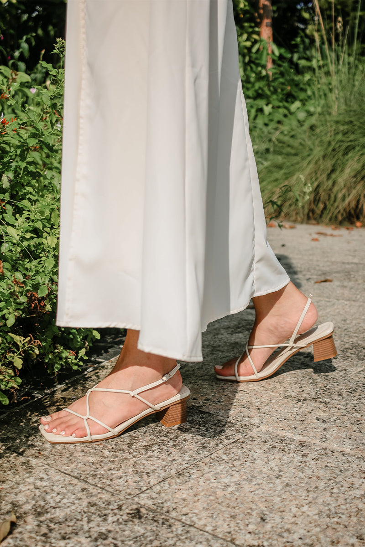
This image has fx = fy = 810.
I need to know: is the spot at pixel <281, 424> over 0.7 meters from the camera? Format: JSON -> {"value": true}
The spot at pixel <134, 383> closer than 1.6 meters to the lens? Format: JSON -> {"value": true}
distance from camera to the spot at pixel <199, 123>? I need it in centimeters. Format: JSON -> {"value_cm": 112.9}
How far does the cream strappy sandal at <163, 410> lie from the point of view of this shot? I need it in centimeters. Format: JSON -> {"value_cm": 127.6}
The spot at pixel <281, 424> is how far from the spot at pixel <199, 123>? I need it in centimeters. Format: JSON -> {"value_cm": 49.0}
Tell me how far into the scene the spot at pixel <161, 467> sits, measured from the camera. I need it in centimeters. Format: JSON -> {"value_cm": 115.7}
